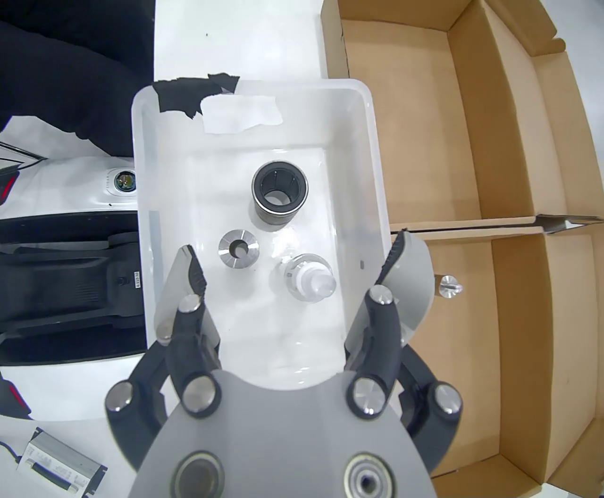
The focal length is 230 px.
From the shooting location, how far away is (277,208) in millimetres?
202

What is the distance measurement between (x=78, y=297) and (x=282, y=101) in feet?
2.075

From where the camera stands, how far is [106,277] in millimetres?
522

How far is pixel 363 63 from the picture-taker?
0.301m

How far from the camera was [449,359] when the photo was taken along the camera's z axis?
27.8 centimetres

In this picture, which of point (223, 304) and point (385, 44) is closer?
point (223, 304)

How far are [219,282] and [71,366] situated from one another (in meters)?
0.449

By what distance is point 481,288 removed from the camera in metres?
0.291

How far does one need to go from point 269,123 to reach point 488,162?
0.958 feet

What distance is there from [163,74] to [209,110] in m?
0.146

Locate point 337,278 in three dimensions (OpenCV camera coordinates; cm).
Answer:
(5.1, 5.0, 27.2)

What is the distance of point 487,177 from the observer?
29.0 cm

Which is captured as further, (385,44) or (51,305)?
(51,305)

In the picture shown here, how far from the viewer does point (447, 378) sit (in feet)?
0.904

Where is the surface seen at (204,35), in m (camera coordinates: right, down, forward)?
(-0.118, -0.265, 0.283)

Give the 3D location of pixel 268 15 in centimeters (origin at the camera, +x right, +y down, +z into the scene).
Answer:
(-3.6, -30.4, 29.6)

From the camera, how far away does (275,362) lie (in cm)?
25.7

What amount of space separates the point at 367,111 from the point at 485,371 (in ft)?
1.193

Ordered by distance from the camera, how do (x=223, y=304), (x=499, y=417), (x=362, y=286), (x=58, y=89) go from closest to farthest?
1. (x=362, y=286)
2. (x=223, y=304)
3. (x=499, y=417)
4. (x=58, y=89)

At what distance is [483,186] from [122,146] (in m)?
0.656

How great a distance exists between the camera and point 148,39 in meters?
0.420

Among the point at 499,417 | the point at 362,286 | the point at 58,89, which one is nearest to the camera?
the point at 362,286

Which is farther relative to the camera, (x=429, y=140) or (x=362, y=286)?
(x=429, y=140)
